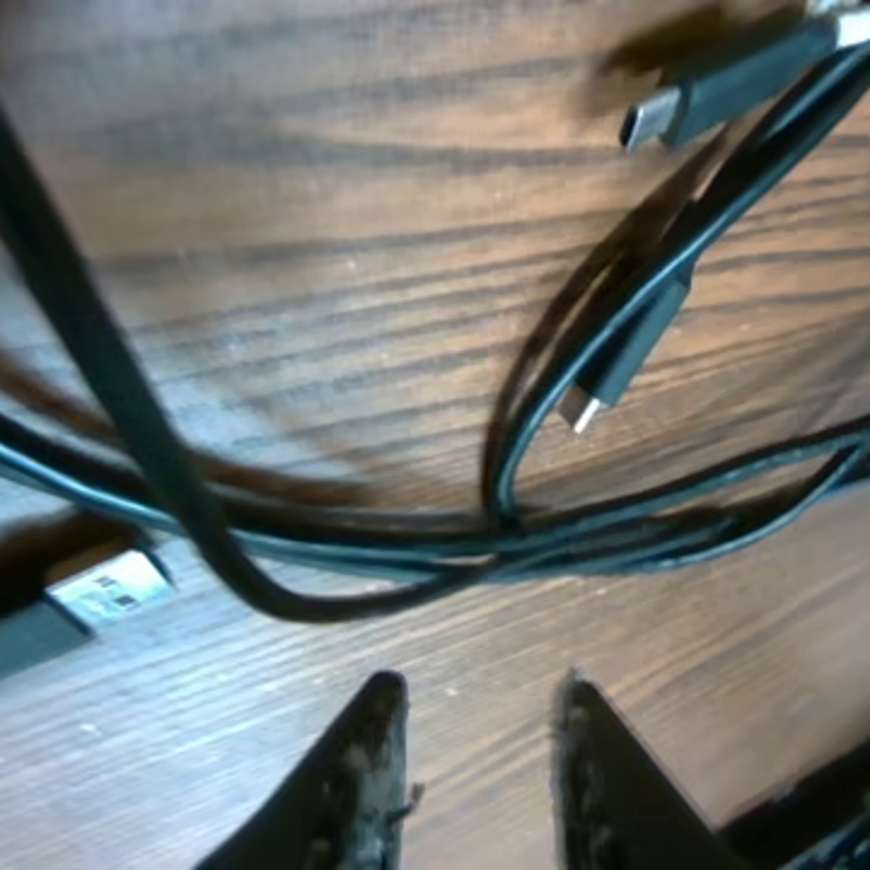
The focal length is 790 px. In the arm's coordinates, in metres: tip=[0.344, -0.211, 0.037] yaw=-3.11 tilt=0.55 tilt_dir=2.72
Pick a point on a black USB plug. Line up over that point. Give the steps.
Black USB plug: at (726, 80)
Where the gripper would land: (344, 482)
Gap right in the image ~ 0.058 m
Gap up in the image ~ 0.056 m
Image right, in the arm's axes = (cos(yaw), sin(yaw)) = (cos(-3.11), sin(-3.11)) = (-1.000, -0.032)
Image up, in the arm's axes = (-sin(yaw), cos(yaw)) = (0.032, -1.000)
Move = gap right * image right + gap up * image up = 0.058 * (-1.000, -0.032) + 0.056 * (0.032, -1.000) = (-0.056, -0.058) m
New position = tip + move = (0.344, -0.211) + (-0.056, -0.058) = (0.288, -0.269) m
Distance to move = sqrt((-0.056)**2 + (-0.058)**2) = 0.081 m
Lined up before the move (within 0.02 m)? 0.081 >= 0.02, so no
